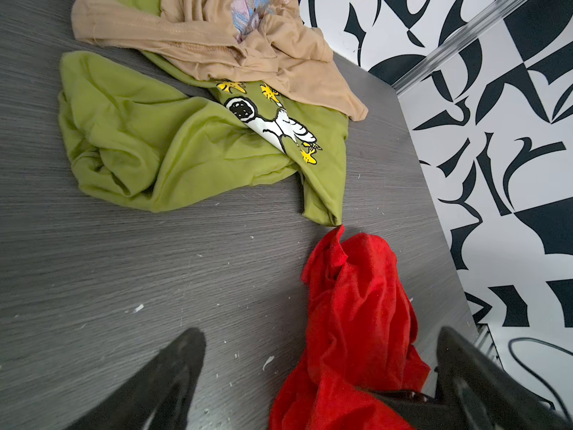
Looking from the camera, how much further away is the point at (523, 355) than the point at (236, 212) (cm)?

25.8

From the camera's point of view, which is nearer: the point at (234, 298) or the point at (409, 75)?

point at (234, 298)

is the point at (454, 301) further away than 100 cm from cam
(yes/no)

No.

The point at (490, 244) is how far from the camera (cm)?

59.4

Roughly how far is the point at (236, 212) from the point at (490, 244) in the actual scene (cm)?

69.2

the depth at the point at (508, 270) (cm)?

56.7

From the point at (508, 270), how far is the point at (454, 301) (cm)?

18.4

